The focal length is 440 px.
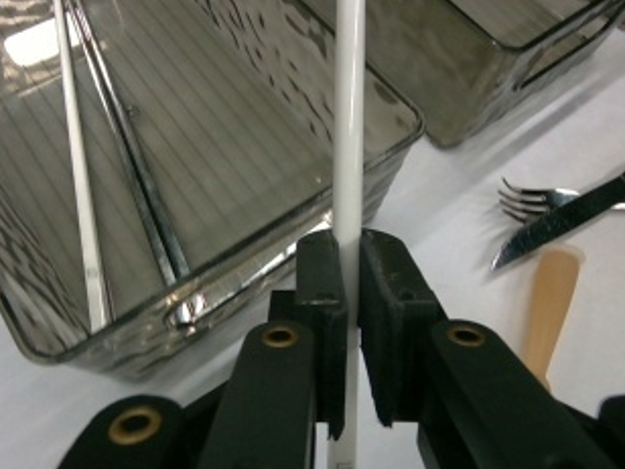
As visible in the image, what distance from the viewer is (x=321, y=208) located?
159 mm

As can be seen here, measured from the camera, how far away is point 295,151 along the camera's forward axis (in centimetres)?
24.6

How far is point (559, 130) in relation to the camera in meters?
0.269

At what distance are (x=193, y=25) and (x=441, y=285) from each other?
21.9 cm

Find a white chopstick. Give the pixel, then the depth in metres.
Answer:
[348, 145], 0.083 metres

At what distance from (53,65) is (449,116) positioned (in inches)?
9.03

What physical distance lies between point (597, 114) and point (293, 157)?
196 mm

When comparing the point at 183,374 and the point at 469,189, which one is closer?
the point at 183,374

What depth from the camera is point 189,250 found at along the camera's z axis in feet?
0.715

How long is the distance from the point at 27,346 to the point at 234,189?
130 mm

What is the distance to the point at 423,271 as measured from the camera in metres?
0.225

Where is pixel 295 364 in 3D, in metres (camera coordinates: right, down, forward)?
(-0.002, 0.018, 0.062)

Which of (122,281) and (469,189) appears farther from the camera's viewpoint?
(469,189)

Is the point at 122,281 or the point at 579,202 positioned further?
the point at 579,202

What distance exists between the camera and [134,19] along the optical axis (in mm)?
277

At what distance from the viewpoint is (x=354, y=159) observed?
0.083 metres

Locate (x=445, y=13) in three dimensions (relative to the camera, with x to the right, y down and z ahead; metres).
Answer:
(0.060, -0.099, 0.198)

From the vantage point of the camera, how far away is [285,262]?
186 millimetres
